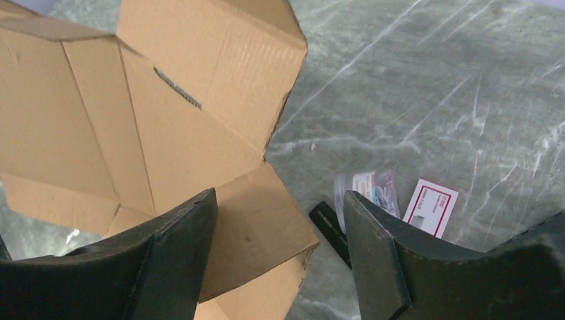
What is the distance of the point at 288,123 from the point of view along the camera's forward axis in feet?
1.261

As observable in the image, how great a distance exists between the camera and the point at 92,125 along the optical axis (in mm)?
337

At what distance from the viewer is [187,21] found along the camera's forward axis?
0.617 feet

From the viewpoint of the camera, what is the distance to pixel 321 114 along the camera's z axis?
36.9cm

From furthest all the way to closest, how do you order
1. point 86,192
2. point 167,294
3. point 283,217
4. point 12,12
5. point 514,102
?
point 86,192 → point 514,102 → point 12,12 → point 283,217 → point 167,294

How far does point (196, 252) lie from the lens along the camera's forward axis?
114 mm

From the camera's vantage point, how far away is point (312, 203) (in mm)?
344

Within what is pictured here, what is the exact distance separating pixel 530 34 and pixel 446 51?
0.078 m

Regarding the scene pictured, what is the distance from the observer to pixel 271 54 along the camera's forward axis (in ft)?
0.498

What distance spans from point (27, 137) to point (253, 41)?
1.185 ft

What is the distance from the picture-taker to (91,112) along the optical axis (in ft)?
1.061

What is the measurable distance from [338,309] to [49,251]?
0.480 m

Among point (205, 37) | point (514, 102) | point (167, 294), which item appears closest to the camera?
point (167, 294)

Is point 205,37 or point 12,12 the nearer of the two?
point 205,37

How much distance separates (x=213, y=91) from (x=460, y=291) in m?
0.166

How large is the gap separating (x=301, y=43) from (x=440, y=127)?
233mm

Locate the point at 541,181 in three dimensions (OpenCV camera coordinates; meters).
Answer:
(0.237, 0.020, 0.264)

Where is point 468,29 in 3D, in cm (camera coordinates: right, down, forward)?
(20.7, -14.5, 32.4)

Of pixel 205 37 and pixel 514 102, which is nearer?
pixel 205 37

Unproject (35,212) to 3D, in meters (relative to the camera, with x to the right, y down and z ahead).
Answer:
(-0.363, 0.078, 0.449)

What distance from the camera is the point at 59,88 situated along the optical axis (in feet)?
1.001

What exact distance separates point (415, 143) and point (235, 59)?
228mm

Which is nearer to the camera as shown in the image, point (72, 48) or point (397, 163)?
point (72, 48)
